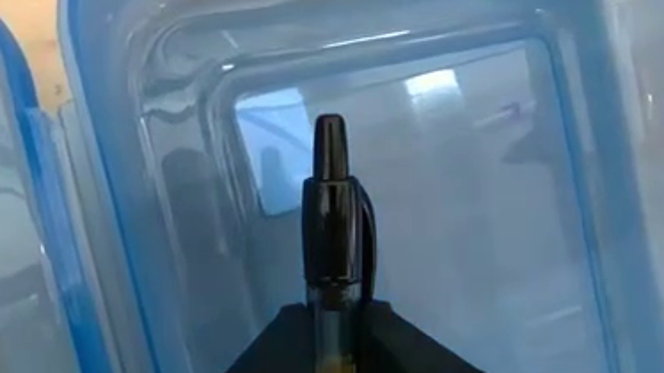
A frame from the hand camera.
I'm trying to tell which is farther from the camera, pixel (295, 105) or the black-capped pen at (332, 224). Pixel (295, 105) is deeper.
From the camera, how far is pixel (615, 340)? Pixel (615, 340) sits about 15.8 centimetres away.
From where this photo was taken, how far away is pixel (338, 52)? Estimated at 13.6 centimetres.
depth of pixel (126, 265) Close to 11.9 centimetres.
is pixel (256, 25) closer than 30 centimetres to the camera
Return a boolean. True
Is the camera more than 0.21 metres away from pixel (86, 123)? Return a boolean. False
